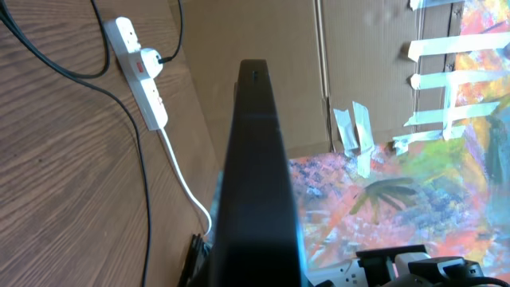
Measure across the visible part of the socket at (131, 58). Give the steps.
Physical size ≈ 20.2 cm
Endpoints: (115, 19), (160, 128)
Apparent size = √((160 - 115)² + (128 - 19)²) = 118 px
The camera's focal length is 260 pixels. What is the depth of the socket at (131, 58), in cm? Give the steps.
Distance = focal length · physical size / apparent size = 260 · 20.2 / 118 = 44.5 cm
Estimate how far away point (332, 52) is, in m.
0.843
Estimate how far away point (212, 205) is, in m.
0.825
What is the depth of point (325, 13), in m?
0.791
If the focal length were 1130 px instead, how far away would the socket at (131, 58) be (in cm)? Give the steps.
Distance = focal length · physical size / apparent size = 1130 · 20.2 / 118 = 193.4 cm
